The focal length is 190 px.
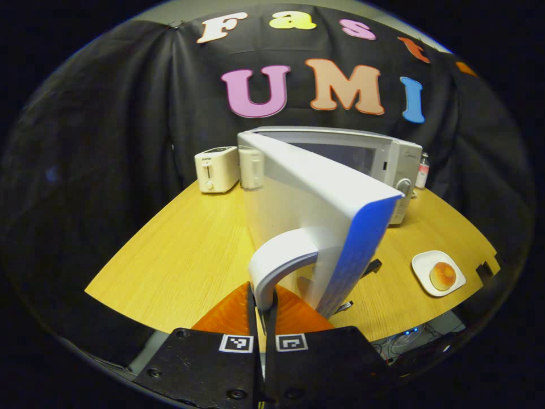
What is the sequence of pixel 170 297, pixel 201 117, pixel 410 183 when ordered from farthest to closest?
pixel 201 117 > pixel 410 183 > pixel 170 297

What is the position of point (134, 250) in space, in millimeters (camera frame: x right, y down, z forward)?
(-326, 125, 328)

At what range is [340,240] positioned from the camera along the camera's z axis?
7.6cm

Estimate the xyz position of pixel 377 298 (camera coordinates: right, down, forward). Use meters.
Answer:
(0.180, 0.175, 0.227)

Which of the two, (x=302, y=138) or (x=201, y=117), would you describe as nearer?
(x=302, y=138)

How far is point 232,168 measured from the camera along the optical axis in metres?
0.644

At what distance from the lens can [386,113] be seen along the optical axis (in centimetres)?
59.9

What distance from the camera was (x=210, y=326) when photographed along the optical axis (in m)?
0.074

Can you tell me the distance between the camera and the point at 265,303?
10.0 centimetres

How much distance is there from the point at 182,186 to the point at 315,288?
2.995 ft

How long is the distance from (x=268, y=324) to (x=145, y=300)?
0.275 meters

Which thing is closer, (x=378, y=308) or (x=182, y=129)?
(x=378, y=308)

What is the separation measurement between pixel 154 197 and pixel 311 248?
2.750 feet

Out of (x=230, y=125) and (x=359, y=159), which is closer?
(x=359, y=159)

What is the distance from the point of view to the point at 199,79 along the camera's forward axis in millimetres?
595

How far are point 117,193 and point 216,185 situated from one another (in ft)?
1.287

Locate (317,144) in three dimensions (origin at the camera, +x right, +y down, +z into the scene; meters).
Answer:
(0.097, -0.147, 0.361)

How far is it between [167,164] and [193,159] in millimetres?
134

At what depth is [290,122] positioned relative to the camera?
2.260 ft

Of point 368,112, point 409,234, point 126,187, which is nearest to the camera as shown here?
point 409,234

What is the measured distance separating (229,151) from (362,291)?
604 mm

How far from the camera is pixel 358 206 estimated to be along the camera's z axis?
66mm

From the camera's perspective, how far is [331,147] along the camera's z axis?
0.371 meters
